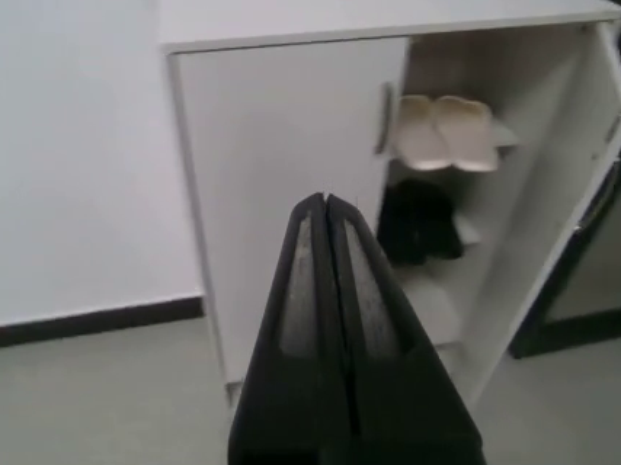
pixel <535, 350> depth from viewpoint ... 41.8 in.
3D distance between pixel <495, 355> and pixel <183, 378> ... 23.8 in.
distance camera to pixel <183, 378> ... 38.1 in.
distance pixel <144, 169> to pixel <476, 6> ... 21.6 in.
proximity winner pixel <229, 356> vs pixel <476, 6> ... Pixel <476, 6>.
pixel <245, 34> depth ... 16.6 in.
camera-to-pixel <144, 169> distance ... 31.0 in.
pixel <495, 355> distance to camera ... 34.5 in.
